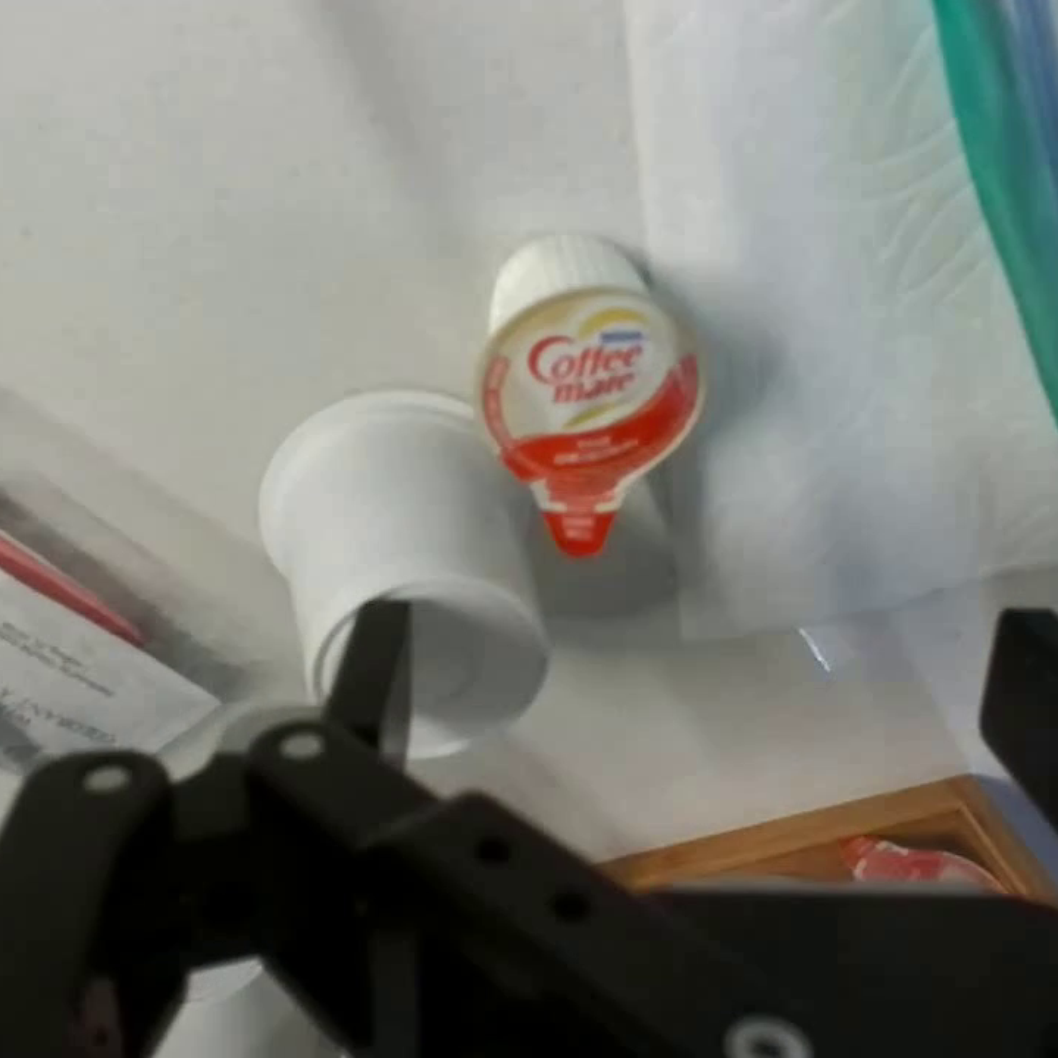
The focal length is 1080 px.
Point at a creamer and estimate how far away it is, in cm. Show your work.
Position in the image: (591, 381)
Opposite edges: (506, 261), (644, 475)
Span in the image = √((644 - 506)² + (475 - 261)²) = 255 px
Physical span ≈ 4.1 cm
Depth = focal length · physical span / span in the image = 1080 · 4.1 / 255 = 17.4 cm
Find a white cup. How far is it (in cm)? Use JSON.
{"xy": [391, 544], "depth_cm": 15.8}
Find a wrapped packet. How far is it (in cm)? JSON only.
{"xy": [0, 632], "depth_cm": 18.8}
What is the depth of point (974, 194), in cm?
18.2
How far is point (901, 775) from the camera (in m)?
0.276
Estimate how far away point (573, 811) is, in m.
0.258
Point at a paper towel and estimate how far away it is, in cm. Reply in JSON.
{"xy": [808, 441], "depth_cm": 20.4}
